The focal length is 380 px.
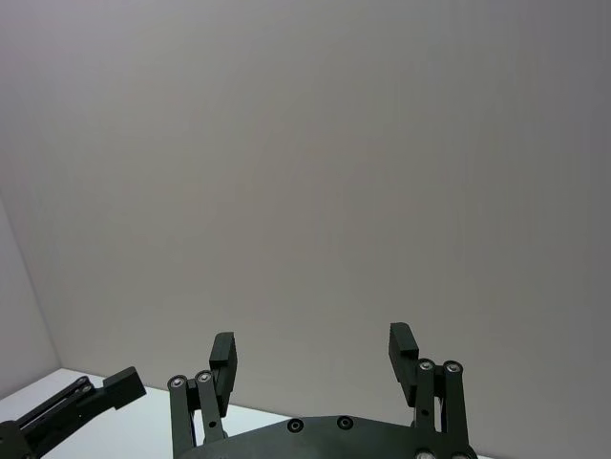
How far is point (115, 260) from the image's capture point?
56.5 centimetres

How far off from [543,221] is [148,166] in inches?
17.00

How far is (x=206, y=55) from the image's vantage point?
15.25 inches

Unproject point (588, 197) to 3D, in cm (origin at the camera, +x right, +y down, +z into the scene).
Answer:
(21.0, -2.4, 27.3)

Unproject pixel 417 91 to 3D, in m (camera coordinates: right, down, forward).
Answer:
(0.094, -0.113, 0.305)

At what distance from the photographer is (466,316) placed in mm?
338

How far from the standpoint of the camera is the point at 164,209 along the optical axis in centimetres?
48.2

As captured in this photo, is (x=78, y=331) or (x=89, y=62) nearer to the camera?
(x=89, y=62)

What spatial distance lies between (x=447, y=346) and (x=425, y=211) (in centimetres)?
13.1

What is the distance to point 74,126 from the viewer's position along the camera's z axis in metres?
0.53

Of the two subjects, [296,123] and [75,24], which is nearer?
[296,123]

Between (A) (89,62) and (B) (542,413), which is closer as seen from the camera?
(B) (542,413)

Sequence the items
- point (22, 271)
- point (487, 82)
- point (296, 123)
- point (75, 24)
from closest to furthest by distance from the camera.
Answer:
point (487, 82) → point (296, 123) → point (75, 24) → point (22, 271)

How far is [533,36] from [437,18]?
0.223 feet

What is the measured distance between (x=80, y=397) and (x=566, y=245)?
1.145 ft

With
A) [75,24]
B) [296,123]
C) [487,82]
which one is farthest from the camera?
[75,24]

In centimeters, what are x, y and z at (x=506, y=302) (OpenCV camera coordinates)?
(17.4, 6.2, 31.9)

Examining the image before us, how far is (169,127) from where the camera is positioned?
440mm

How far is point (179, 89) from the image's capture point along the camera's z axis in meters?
0.42

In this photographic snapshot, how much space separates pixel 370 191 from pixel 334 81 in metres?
0.10

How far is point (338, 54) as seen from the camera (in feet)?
1.05

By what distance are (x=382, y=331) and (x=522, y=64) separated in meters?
0.26

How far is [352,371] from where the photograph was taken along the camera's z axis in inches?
15.98
